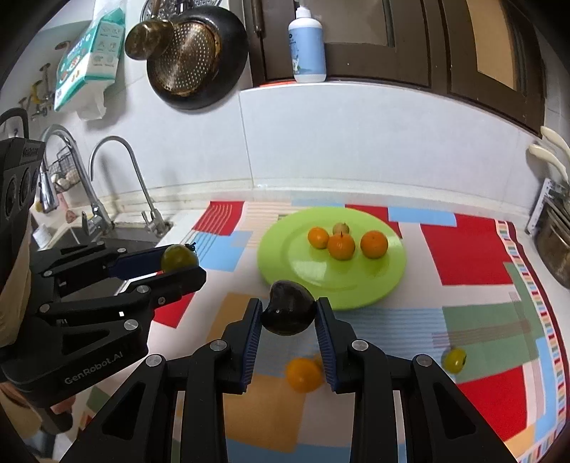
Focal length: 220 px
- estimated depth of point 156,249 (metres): 0.14
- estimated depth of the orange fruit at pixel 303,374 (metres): 0.17
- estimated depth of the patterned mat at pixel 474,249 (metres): 0.30
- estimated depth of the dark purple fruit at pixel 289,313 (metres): 0.11
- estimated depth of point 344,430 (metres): 0.15
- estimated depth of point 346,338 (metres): 0.08
